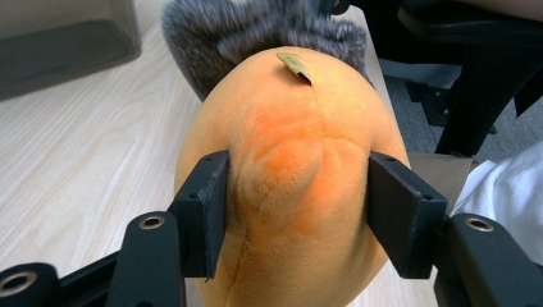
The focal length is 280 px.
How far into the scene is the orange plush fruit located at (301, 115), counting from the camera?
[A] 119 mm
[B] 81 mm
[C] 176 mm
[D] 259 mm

B

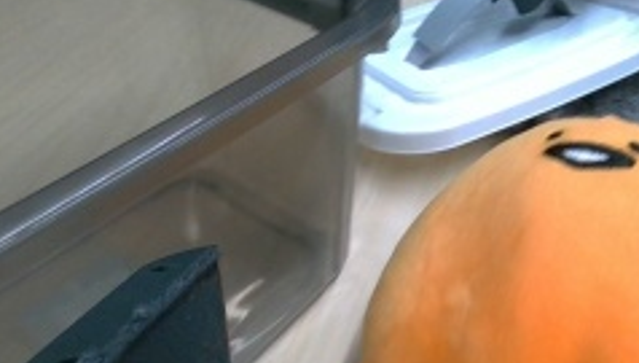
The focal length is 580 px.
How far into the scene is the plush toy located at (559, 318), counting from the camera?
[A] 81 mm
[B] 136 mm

B

